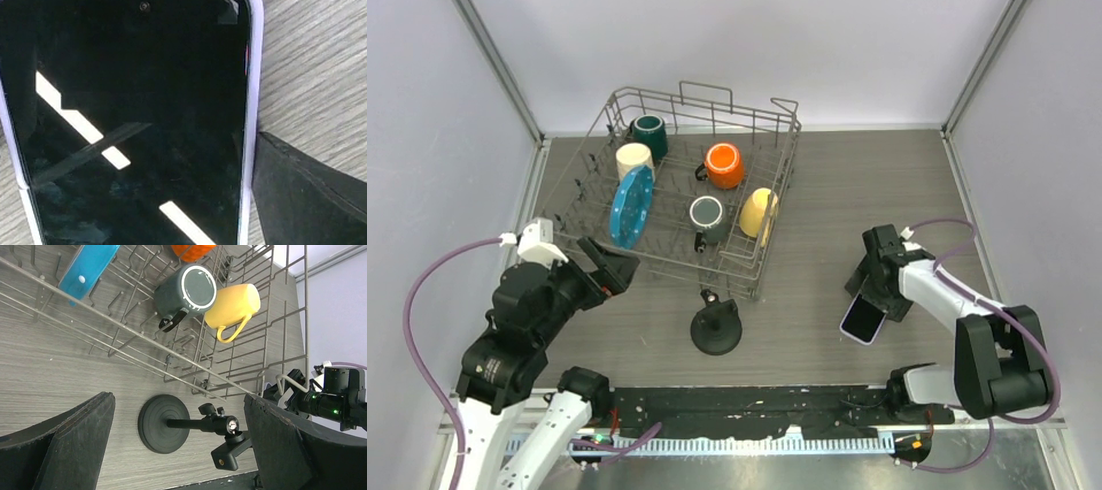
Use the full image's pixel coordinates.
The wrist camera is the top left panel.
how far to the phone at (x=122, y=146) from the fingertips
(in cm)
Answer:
Distance is 0.9 centimeters.
